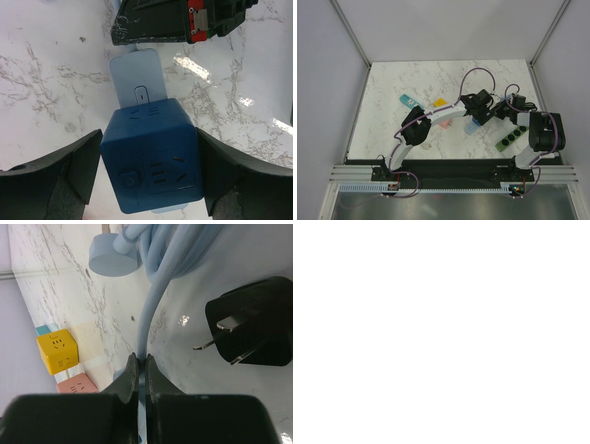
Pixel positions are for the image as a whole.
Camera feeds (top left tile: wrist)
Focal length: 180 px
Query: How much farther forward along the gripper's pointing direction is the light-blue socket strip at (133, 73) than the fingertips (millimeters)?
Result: 36 millimeters from the fingertips.
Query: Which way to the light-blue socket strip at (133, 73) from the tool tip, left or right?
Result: The light-blue socket strip at (133, 73)? left.
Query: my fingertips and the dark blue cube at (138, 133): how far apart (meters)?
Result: Something like 0.043 meters.
